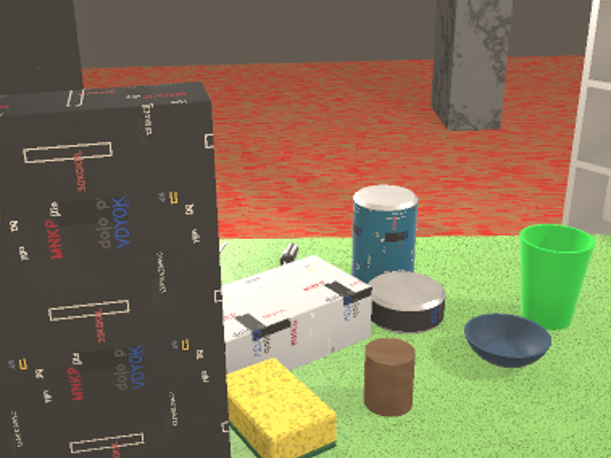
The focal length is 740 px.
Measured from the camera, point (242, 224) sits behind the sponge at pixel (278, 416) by 1987 mm.
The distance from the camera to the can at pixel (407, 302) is 787 mm.
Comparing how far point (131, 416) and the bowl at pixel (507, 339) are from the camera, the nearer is point (131, 416).
